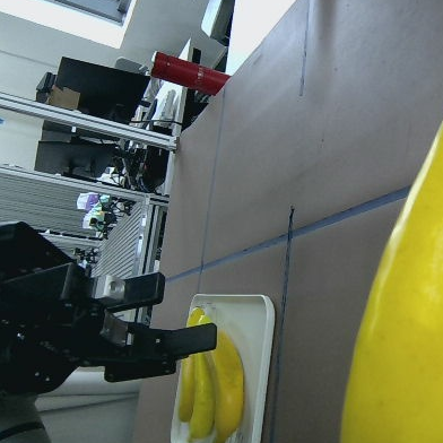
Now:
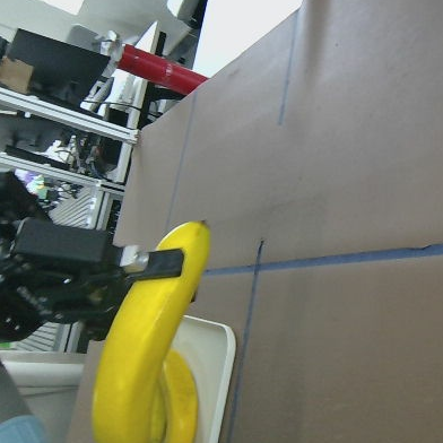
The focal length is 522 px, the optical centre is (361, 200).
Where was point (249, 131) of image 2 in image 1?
[274, 109]
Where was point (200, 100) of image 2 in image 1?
[229, 92]
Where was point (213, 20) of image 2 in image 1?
[237, 20]
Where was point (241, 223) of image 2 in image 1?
[272, 197]
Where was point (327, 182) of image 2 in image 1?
[348, 136]
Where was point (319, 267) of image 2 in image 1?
[346, 219]
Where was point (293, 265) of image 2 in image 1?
[322, 224]
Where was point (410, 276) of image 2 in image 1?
hidden
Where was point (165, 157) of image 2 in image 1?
[202, 155]
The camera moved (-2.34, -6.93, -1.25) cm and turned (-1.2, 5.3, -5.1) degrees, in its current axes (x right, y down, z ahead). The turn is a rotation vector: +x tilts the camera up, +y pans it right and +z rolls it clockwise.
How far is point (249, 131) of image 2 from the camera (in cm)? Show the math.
In image 1: (274, 109)
Lens distortion: small
Without the rotation = (274, 109) rotated by (1.2, -5.3, 5.1) degrees = (232, 86)
Disparity in y = 86 − 131 = -45 px
Pixels from centre = 86 − 200 = -114 px
Depth = (focal length × move down − pixels from centre × move ahead) / disparity = (522 × (-6.93) − (-114) × (-1.25)) / (-45) = (-3617.46 − 142.5) / (-45) = -3759.96 / (-45) = 83.6 cm
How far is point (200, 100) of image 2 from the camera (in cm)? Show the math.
In image 1: (229, 92)
Lens distortion: small
Without the rotation = (229, 92) rotated by (1.2, -5.3, 5.1) degrees = (187, 64)
Disparity in y = 64 − 100 = -36 px
Pixels from centre = 64 − 200 = -136 px
Depth = (focal length × move down − pixels from centre × move ahead) / disparity = (522 × (-6.93) − (-136) × (-1.25)) / (-36) = (-3617.46 − 170) / (-36) = -3787.46 / (-36) = 105.2 cm
